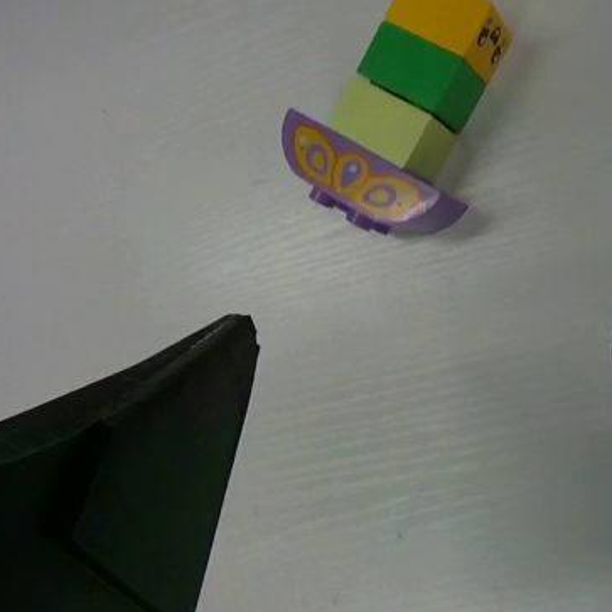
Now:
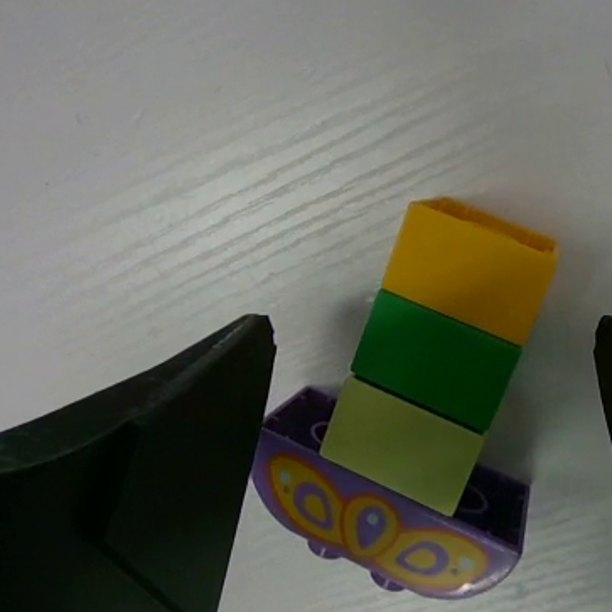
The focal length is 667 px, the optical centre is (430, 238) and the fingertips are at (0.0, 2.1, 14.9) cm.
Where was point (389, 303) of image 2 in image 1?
[386, 29]
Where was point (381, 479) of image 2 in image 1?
[362, 143]
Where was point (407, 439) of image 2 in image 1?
[383, 115]
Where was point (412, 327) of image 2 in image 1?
[397, 44]
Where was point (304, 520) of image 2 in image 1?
[309, 169]
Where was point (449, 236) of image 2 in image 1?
out of view
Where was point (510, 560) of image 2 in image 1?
[433, 196]
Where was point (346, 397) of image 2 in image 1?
[350, 88]
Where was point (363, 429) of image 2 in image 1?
[357, 109]
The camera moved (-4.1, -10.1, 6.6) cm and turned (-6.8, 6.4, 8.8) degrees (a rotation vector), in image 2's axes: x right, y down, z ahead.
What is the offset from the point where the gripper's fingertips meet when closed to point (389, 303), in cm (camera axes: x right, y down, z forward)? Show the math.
In image 1: (386, 29)
Lens distortion: small
Corrected for the turn = (386, 29) rotated by (6.8, -6.4, -8.8) degrees = (267, -50)
Parallax in y = -50 - 303 = -353 px
Pixels from centre = -50 - 238 = -288 px
Depth = (focal length * move down - pixels from centre * move ahead) / parallax = (667 * (-10.1) - (-288) * 6.6) / (-353) = (-6736.7 - (-1900.8)) / (-353) = -4835.9 / (-353) = 13.7 cm
Right of the camera = (x - centre x) * depth / focal length = (389 - 430) * 13.7 / 667 = -0.8 cm
Down from the camera = (y - centre y) * depth / focal length = (303 - 238) * 13.7 / 667 = 1.3 cm
From the fingertips = (right, down, depth) - fingertips = (-0.8, 1.3, 13.7) - (0.0, 2.1, 14.9) = (-0.8, -0.8, -1.2) cm
Between the fingers? maybe
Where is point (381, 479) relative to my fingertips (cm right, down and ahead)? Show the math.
In image 1: (362, 143)
Lens distortion: small
Corrected for the turn = (362, 143) rotated by (6.8, -6.4, -8.8) degrees = (262, 76)
Parallax in y = 76 - 479 = -403 px
Pixels from centre = 76 - 238 = -162 px
Depth = (focal length * move down - pixels from centre * move ahead) / parallax = (667 * (-10.1) - (-162) * 6.6) / (-403) = (-6736.7 - (-1069.2)) / (-403) = -5667.5 / (-403) = 14.1 cm
Right of the camera = (x - centre x) * depth / focal length = (381 - 430) * 14.1 / 667 = -1.0 cm
Down from the camera = (y - centre y) * depth / focal length = (479 - 238) * 14.1 / 667 = 5.1 cm
From the fingertips = (right, down, depth) - fingertips = (-1.0, 5.1, 14.1) - (0.0, 2.1, 14.9) = (-1.0, 3.0, -0.8) cm
Between the fingers? maybe
